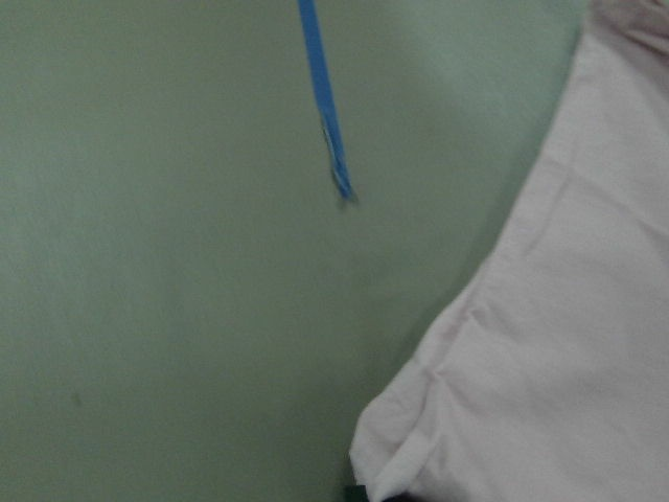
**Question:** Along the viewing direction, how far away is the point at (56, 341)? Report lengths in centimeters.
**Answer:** 25.4 cm

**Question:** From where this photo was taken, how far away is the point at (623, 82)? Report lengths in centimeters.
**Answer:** 24.6 cm

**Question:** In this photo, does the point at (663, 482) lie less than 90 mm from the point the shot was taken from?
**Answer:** Nope

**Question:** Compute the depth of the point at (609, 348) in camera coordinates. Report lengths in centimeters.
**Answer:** 20.1 cm

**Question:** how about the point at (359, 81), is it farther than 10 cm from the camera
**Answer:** Yep

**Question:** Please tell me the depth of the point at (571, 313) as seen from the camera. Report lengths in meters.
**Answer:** 0.209 m

